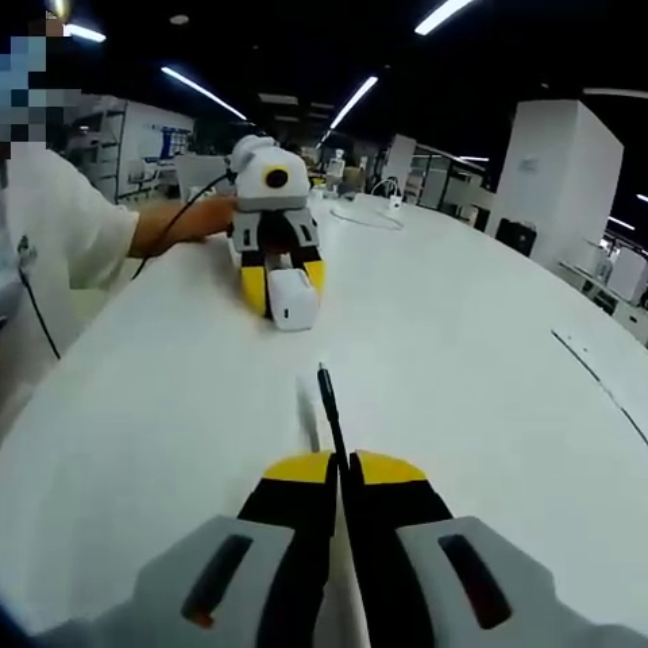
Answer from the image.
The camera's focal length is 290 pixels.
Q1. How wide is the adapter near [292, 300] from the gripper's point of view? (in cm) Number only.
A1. 4.0

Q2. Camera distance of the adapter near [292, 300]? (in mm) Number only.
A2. 223

